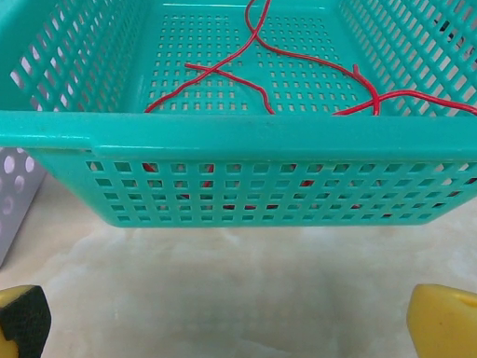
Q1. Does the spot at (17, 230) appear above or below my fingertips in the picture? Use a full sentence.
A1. The spot at (17, 230) appears above the fingertips in the picture.

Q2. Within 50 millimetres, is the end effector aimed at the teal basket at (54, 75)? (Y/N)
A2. N

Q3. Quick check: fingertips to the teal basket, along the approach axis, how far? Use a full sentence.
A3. Counting only the direction the gripper points, the teal basket is ahead of the jaw tips by 113 millimetres.

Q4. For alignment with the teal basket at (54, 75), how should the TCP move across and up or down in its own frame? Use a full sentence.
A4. The gripper should go 86 millimetres to the left and 34 millimetres up.

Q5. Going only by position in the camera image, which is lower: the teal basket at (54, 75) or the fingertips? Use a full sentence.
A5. In the camera image, the fingertips appear lower than the teal basket at (54, 75).

